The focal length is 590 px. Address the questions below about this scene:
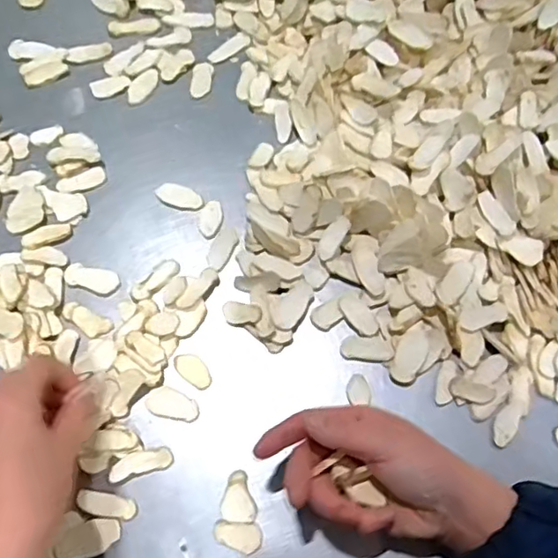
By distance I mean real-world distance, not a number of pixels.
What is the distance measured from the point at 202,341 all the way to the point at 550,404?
0.269 metres

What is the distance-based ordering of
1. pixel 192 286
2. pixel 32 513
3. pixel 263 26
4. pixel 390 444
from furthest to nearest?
pixel 263 26 → pixel 192 286 → pixel 390 444 → pixel 32 513

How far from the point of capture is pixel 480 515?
0.343 metres

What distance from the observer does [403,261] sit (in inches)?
18.41

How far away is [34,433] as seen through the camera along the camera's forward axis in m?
0.334

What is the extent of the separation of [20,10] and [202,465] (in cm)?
47.2

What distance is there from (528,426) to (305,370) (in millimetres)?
171

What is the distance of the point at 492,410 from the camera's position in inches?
16.85

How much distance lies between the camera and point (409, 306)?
1.491 ft

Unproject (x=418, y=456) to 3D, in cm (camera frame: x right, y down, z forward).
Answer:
(8.4, 10.8, 34.9)

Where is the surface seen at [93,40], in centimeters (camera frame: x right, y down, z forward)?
(-17.6, -22.5, 57.7)

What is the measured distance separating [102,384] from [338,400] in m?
0.175

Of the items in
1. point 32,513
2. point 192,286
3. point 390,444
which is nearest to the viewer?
point 32,513

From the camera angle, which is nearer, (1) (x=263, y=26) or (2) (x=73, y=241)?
(2) (x=73, y=241)

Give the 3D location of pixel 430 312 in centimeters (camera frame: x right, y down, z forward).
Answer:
(11.9, 2.6, 45.7)

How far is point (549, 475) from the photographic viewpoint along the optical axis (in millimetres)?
413

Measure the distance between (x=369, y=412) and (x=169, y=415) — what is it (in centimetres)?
15.1

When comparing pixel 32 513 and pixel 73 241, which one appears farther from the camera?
pixel 73 241

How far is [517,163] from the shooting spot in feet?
1.510

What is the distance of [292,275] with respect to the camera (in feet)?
1.544

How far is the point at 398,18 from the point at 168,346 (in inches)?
14.25

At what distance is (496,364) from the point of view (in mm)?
438

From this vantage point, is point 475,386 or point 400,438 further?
point 475,386
